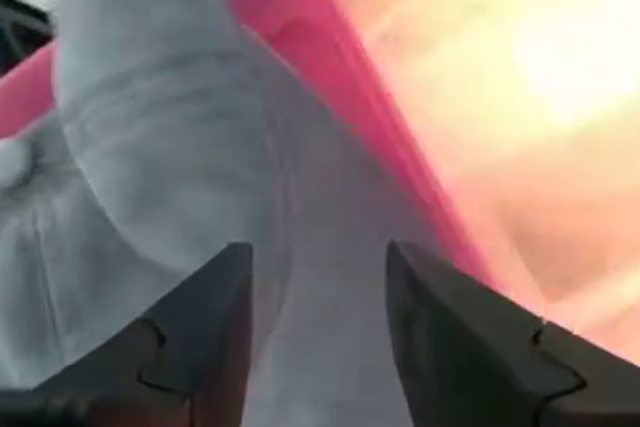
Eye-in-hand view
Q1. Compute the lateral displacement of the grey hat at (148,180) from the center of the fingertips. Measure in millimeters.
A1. Left by 33 mm.

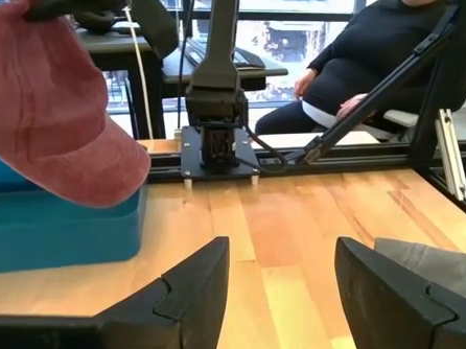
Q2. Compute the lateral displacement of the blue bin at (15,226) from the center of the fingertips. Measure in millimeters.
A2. Left by 245 mm.

